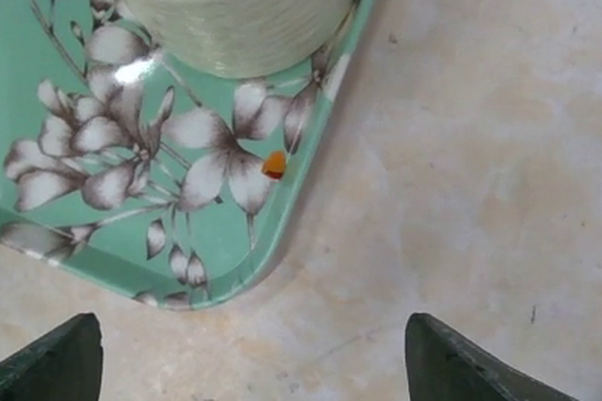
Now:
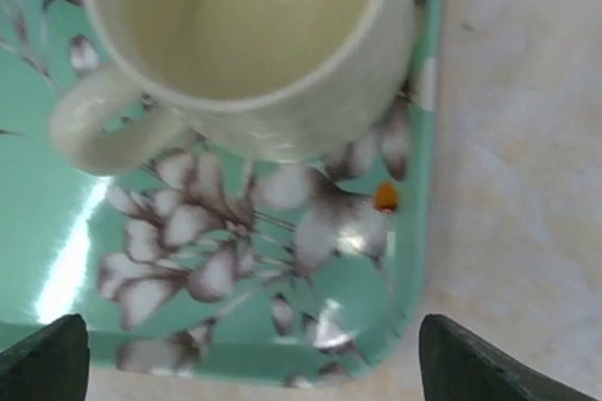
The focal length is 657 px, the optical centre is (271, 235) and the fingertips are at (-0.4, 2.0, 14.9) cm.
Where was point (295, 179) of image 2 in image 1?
[204, 126]
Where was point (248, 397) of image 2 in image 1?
[106, 301]
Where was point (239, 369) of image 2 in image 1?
[102, 274]
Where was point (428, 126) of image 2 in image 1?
[325, 112]
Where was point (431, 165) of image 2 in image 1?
[318, 146]
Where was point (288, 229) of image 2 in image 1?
[184, 166]
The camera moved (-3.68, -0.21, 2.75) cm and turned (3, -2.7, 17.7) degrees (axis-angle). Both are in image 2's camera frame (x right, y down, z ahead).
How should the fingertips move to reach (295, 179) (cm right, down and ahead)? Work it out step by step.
Same point in image 1: (204, 126)
Lens distortion: small
Without the rotation = (204, 126) rotated by (-3, 2.7, -17.7) degrees = (211, 181)
Parallax in x = 211 − 295 = -84 px
Pixels from centre = 211 − 271 = -60 px
Depth = (focal length × move right − pixels from centre × move ahead) / parallax = (657 × (-3.68) − (-60) × 2.75) / (-84) = (-2417.76 − (-165)) / (-84) = -2252.76 / (-84) = 26.8 cm
Right of the camera = (x − centre x) × depth / focal length = (295 − 271) × 26.8 / 657 = 1.0 cm
Down from the camera = (y − centre y) × depth / focal length = (179 − 235) × 26.8 / 657 = -2.3 cm
Offset = (right, down, depth) − fingertips = (1.0, -2.3, 26.8) − (-0.4, 2.0, 14.9) = (1.4, -4.3, 11.9) cm
Between the fingers? no
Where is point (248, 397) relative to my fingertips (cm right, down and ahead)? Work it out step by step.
Same point in image 1: (106, 301)
Lens distortion: small
Without the rotation = (106, 301) rotated by (-3, 2.7, -17.7) degrees = (170, 377)
Parallax in x = 170 − 248 = -78 px
Pixels from centre = 170 − 271 = -101 px
Depth = (focal length × move right − pixels from centre × move ahead) / parallax = (657 × (-3.68) − (-101) × 2.75) / (-78) = (-2417.76 − (-277.75)) / (-78) = -2140.01 / (-78) = 27.4 cm
Right of the camera = (x − centre x) × depth / focal length = (248 − 271) × 27.4 / 657 = -1.0 cm
Down from the camera = (y − centre y) × depth / focal length = (397 − 235) × 27.4 / 657 = 6.8 cm
Offset = (right, down, depth) − fingertips = (-1.0, 6.8, 27.4) − (-0.4, 2.0, 14.9) = (-0.6, 4.8, 12.5) cm
Between the fingers? no
